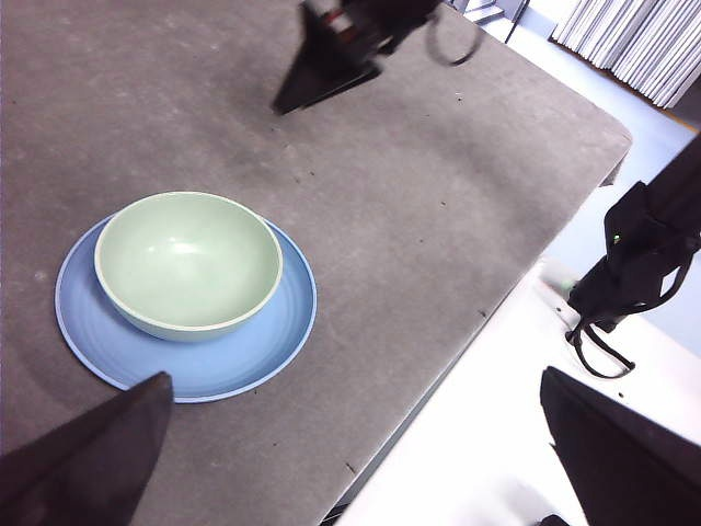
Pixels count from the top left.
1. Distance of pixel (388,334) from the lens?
Approx. 18.4 inches
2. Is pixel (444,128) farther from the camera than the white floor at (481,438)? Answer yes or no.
Yes
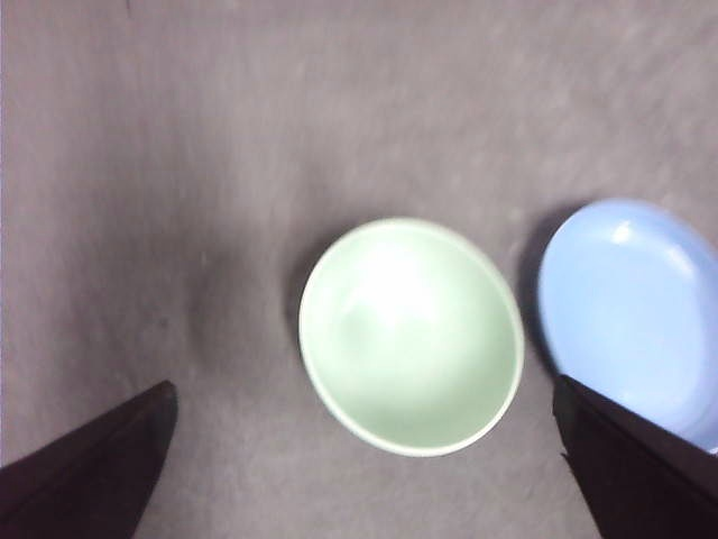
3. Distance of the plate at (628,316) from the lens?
Approx. 16.1 inches
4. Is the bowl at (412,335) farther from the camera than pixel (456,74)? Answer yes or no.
No
